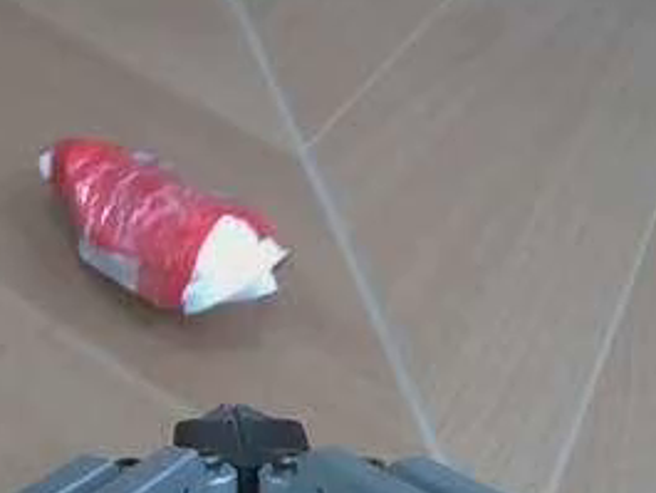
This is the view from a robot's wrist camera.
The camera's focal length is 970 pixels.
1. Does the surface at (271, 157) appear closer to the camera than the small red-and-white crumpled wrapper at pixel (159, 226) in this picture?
no
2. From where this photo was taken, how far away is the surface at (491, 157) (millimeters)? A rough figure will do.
around 481 millimeters
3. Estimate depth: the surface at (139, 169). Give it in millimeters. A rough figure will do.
around 339 millimeters
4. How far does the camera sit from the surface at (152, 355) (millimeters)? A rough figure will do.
around 333 millimeters
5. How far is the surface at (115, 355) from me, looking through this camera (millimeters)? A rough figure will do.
around 328 millimeters
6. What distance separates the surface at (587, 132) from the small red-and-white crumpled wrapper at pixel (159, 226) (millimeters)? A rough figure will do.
around 278 millimeters
